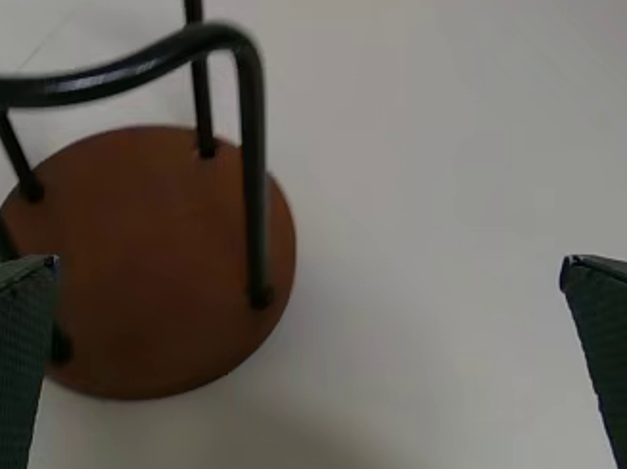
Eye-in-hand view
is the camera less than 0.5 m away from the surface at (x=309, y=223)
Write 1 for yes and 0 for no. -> 1
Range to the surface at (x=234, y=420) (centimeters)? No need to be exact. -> Maybe 22 cm.
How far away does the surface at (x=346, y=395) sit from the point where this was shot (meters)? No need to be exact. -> About 0.23 m from the camera.
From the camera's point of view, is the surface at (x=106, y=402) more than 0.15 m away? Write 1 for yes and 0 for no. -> 1
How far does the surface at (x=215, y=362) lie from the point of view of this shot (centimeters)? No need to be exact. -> About 23 cm from the camera.
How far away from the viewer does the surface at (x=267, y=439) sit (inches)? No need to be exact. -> I'd say 9 in.
